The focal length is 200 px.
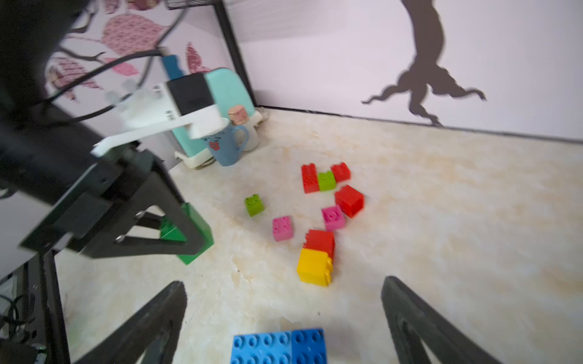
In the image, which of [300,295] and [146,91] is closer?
[146,91]

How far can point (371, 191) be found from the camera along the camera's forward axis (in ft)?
1.262

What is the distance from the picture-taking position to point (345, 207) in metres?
0.348

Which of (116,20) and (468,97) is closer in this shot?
(468,97)

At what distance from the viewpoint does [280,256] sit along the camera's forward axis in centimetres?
33.7

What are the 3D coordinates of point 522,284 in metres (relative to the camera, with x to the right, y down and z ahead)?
(0.275, 0.118, 0.236)

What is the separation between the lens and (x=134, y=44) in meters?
0.540

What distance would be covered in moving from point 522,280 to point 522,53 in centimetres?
37.2

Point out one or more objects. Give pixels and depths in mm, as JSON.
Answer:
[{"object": "flat blue lego assembly", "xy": [277, 345], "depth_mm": 203}]

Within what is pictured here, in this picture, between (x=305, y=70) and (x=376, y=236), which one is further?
(x=305, y=70)

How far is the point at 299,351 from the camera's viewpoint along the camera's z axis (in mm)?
194

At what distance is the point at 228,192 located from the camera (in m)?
0.485

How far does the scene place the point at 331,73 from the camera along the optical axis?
0.593 metres

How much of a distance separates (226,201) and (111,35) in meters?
0.480

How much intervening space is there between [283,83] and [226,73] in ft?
0.711

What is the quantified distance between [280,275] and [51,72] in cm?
63.2

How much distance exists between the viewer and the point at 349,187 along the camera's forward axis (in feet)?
1.190

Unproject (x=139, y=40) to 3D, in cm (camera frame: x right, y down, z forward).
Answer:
(-38.6, -33.6, 54.6)
